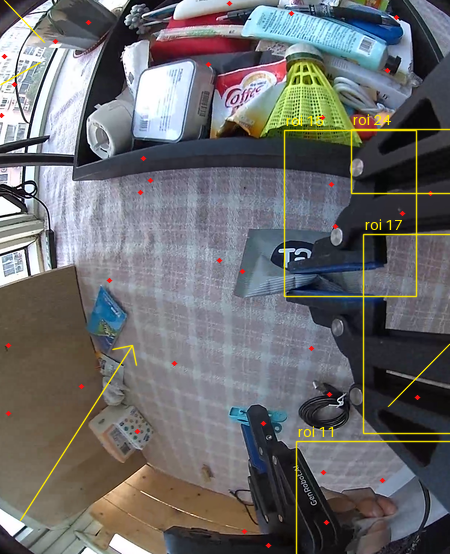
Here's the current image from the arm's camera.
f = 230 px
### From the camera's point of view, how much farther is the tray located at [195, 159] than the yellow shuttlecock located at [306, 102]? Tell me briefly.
By about 6.2 cm.

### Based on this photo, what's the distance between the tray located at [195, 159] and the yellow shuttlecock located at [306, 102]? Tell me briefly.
Roughly 8.8 cm in a straight line.

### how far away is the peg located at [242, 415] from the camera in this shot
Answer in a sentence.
I'd say 18.1 cm.

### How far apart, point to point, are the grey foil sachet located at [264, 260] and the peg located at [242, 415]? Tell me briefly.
roughly 14.7 cm

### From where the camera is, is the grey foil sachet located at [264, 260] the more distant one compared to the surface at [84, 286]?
nope

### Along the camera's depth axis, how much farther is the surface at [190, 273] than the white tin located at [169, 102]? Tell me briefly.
9.1 cm behind.

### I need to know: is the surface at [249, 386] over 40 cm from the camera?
nope

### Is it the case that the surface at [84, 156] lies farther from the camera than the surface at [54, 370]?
nope

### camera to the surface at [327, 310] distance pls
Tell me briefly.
Approximately 8.5 cm.

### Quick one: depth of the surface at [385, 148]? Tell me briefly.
Maybe 4.9 cm.

